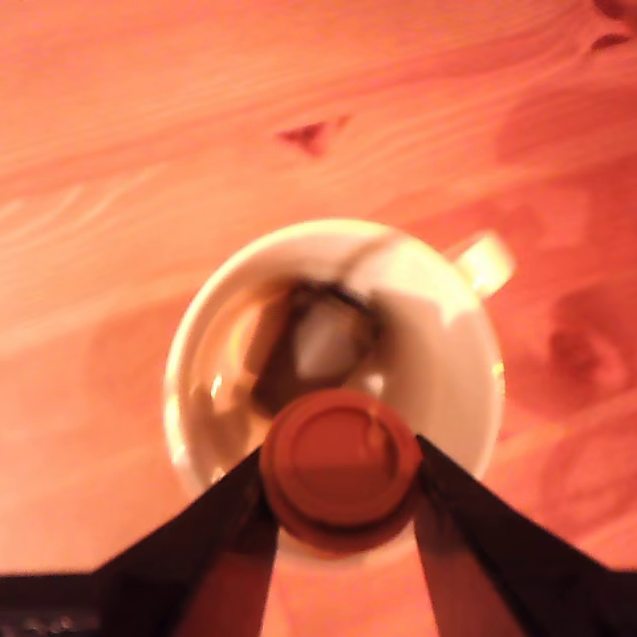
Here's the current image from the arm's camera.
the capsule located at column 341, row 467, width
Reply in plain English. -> Around 1.1 in across.
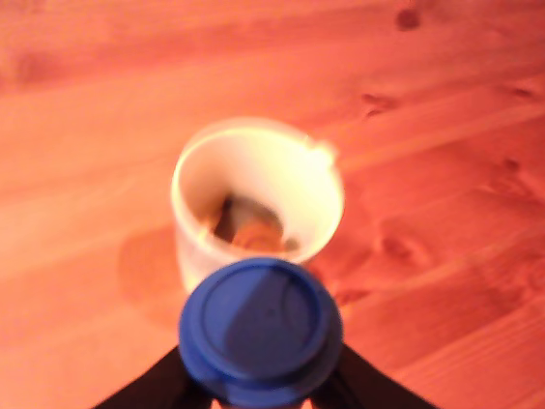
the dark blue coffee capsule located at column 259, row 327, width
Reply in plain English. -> Around 1.3 in across.
